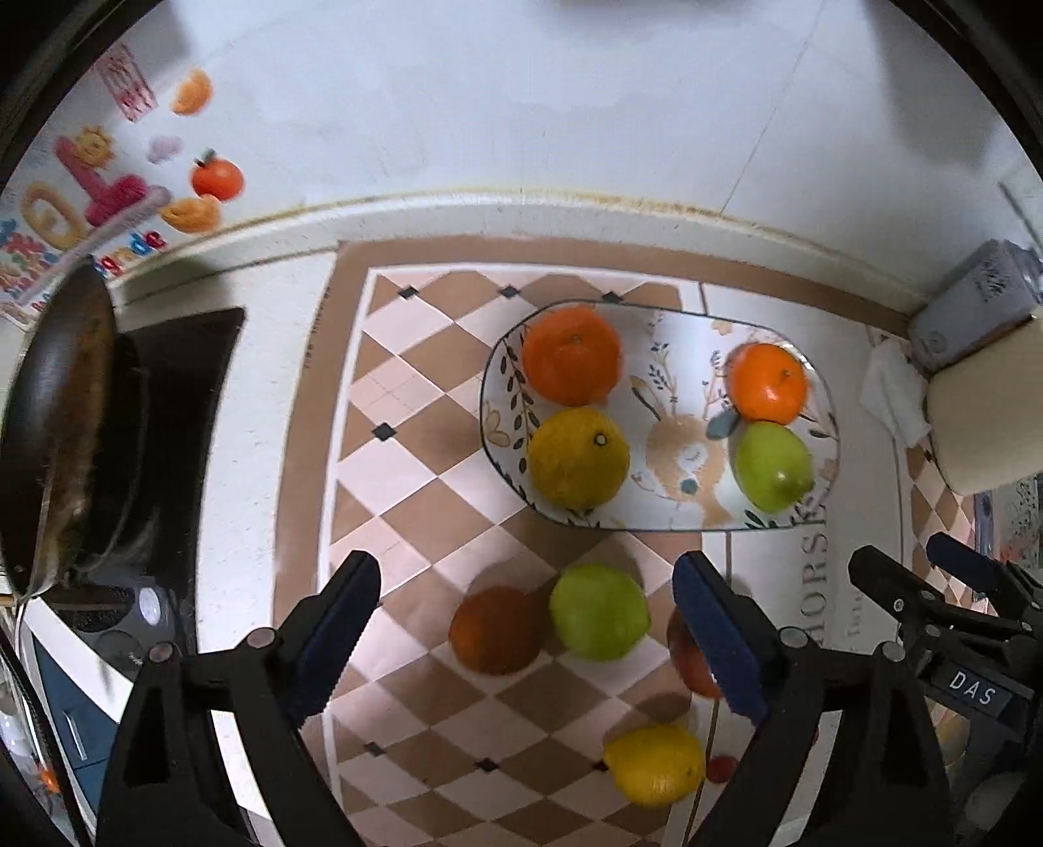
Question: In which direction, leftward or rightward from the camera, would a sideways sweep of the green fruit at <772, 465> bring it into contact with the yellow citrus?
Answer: leftward

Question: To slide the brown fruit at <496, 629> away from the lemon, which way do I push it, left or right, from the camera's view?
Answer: left

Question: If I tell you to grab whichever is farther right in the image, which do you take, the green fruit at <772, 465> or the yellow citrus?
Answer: the green fruit

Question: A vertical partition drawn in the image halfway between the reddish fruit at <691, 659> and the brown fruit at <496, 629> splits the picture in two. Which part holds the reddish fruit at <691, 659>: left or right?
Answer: right

